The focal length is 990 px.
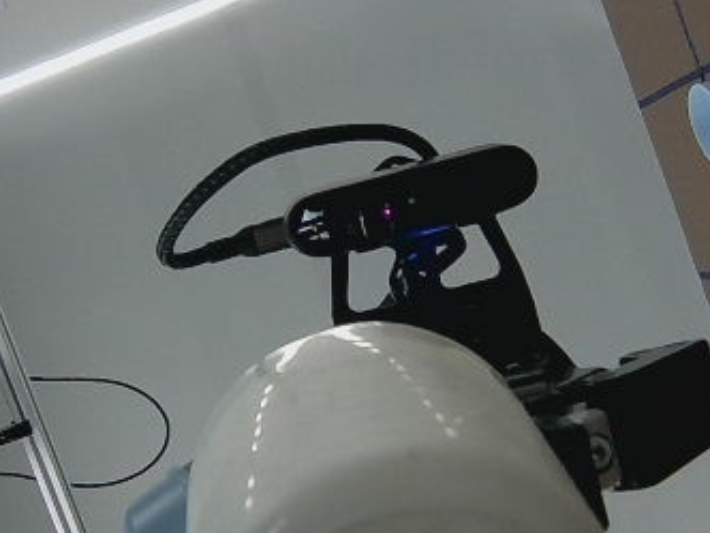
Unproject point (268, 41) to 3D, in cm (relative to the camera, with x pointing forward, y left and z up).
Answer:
(252.2, 21.8, 56.4)

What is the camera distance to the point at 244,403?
169mm

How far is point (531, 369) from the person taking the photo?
0.996ft

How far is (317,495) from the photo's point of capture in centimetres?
12.8

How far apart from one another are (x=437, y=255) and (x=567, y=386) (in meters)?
0.09

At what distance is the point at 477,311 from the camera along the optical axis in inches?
12.63

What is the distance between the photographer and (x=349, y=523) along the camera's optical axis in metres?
0.13

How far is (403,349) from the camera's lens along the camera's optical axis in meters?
0.17

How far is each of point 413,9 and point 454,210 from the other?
2.26m

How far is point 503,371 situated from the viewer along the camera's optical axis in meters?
0.31

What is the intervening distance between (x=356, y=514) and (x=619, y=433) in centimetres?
11.9

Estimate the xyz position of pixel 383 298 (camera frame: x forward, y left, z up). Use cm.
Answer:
(36.2, -1.0, -1.2)

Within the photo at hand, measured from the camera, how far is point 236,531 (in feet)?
0.43

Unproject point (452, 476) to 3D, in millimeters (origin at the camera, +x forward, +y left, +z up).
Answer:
(128, -13, -27)

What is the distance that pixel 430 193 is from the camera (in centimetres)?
33.5

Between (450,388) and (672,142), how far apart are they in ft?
3.85
